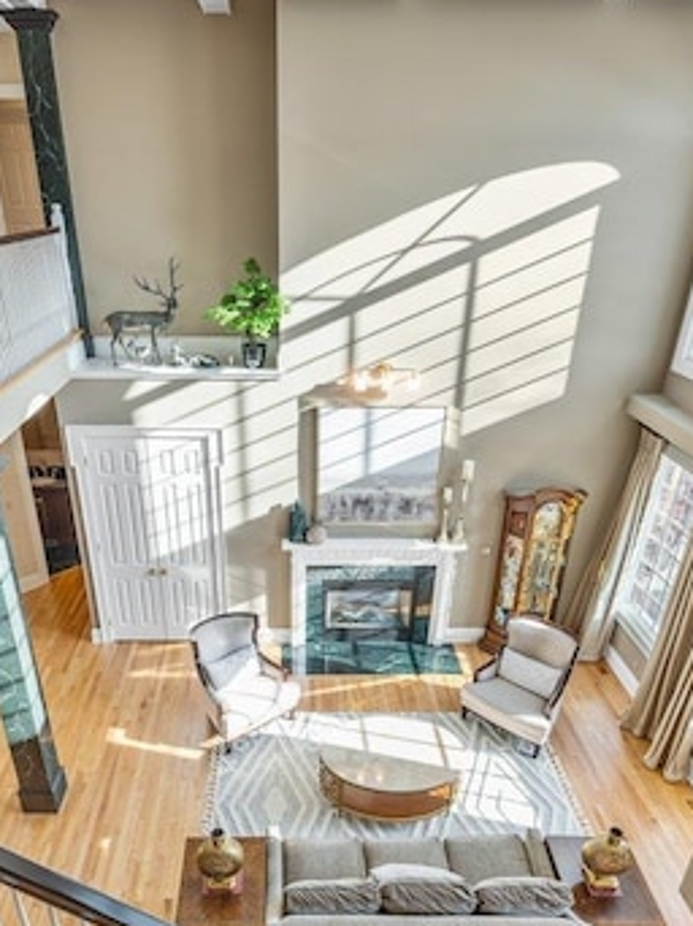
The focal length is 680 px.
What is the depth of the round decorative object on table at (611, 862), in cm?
369.7
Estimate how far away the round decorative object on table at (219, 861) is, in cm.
372.0
